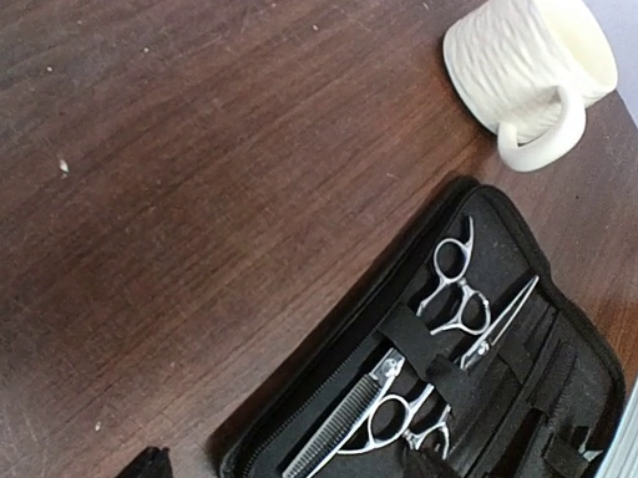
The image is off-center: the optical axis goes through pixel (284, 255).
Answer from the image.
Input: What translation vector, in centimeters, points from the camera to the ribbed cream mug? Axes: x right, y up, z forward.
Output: (14.0, 11.0, 19.3)
